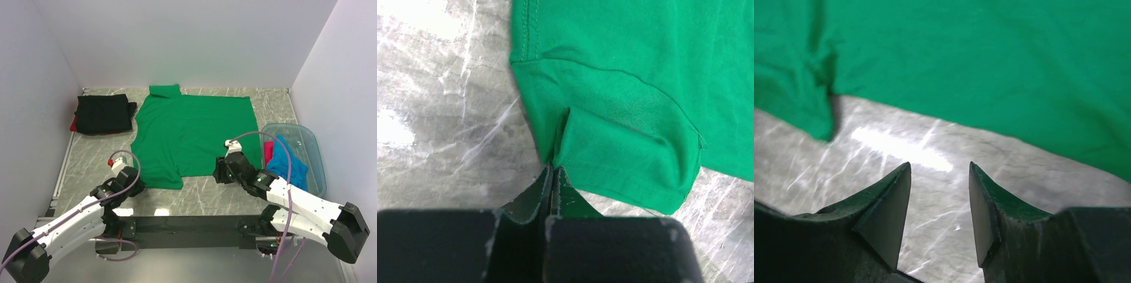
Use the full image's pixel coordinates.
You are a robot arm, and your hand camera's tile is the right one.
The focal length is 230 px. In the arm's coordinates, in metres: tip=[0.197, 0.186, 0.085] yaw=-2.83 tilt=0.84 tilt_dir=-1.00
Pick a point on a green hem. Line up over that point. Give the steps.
Green hem: pixel (983, 124)
Spot straight below the gripper: (964, 153)
Gap right in the picture ≈ 0.017 m
Gap up in the picture ≈ 0.028 m
Picture right, in the arm's axes = (cos(yaw), sin(yaw)) = (cos(-2.83), sin(-2.83)) = (-0.952, -0.307)
Picture up, in the arm's axes = (-sin(yaw), cos(yaw)) = (0.307, -0.952)
Move = gap right × picture right + gap up × picture up = 0.017 × (-0.952, -0.307) + 0.028 × (0.307, -0.952) = (-0.008, -0.032) m
Goal = tip + move = (0.197, 0.186) + (-0.008, -0.032) = (0.189, 0.154) m
Distance to move = √((-0.008)² + (-0.032)²) = 0.033 m
Lined up already (within 0.02 m)? 0.033 ≥ 0.02, so no
